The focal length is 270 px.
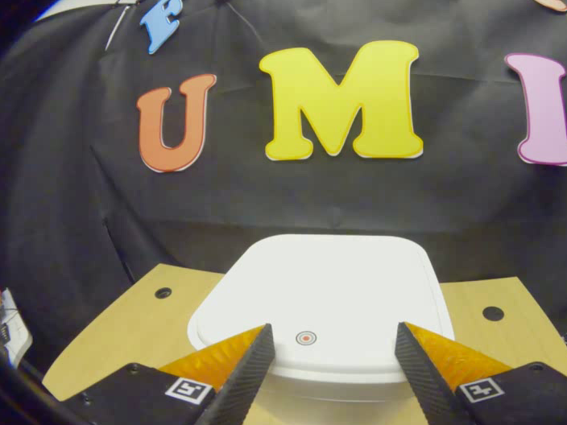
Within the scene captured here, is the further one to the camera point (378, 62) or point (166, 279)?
point (166, 279)

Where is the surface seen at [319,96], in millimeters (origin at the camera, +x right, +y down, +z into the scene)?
(62, -269, 474)

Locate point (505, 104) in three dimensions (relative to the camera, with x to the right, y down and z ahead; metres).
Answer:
(0.423, -0.258, 0.324)

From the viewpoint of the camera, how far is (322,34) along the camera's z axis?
42.9cm

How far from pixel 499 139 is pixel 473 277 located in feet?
1.254

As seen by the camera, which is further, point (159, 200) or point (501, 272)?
point (159, 200)

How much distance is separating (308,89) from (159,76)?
1.619ft

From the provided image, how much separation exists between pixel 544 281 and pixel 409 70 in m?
0.694

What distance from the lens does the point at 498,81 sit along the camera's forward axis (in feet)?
1.038

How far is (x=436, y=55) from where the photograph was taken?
14.11 inches

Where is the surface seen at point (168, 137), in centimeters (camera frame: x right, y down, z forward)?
(-32.8, -23.2, 63.8)

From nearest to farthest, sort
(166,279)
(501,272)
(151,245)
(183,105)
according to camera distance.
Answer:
(501,272) → (183,105) → (166,279) → (151,245)

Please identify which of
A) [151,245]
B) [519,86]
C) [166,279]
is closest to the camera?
[519,86]

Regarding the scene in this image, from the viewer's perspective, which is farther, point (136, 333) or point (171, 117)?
point (171, 117)

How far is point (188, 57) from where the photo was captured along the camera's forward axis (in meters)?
0.563

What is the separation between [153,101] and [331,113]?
54.3 cm

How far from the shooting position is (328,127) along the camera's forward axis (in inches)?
19.27

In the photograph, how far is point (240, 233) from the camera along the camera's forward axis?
0.635 meters

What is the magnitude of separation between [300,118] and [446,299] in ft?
1.822

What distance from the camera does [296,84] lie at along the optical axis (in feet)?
1.583

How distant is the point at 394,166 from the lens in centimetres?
46.4

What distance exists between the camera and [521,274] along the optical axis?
0.429m

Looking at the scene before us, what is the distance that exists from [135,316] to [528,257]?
3.252 ft
